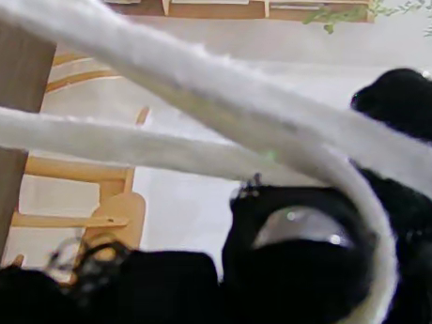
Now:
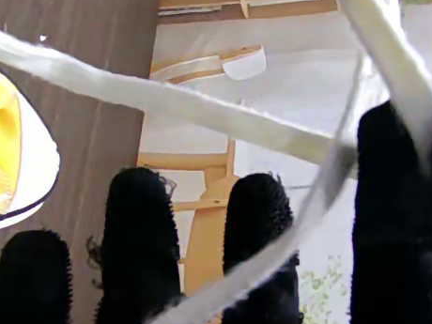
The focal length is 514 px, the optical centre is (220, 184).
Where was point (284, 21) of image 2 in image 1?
[206, 24]
